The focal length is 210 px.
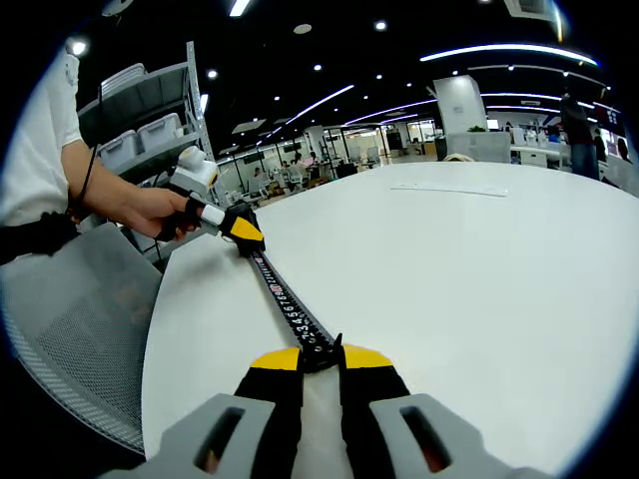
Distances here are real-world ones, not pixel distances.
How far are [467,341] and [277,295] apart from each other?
0.162m

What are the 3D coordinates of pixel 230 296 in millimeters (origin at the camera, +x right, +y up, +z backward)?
(-109, -59, -229)

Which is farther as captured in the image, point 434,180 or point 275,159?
point 275,159

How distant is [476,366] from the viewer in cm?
8.2

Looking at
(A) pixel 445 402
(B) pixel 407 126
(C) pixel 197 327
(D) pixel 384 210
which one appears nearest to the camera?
(A) pixel 445 402

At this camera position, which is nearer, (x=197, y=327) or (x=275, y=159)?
(x=197, y=327)

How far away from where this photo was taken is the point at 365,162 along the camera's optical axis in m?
5.175

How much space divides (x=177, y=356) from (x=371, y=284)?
0.200 meters

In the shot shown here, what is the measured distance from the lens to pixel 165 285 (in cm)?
31.9

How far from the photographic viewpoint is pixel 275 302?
0.199 m

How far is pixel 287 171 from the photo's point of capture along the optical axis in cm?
523.4

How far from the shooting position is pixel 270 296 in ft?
0.690

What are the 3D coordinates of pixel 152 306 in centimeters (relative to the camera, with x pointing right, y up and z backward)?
(-31.5, -11.0, -28.6)

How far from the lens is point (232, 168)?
5.093 m

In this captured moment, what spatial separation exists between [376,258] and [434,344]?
4.97 inches

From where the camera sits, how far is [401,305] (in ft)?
0.496

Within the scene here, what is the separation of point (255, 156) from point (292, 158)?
40.98 inches

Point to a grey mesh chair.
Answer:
(71,319)
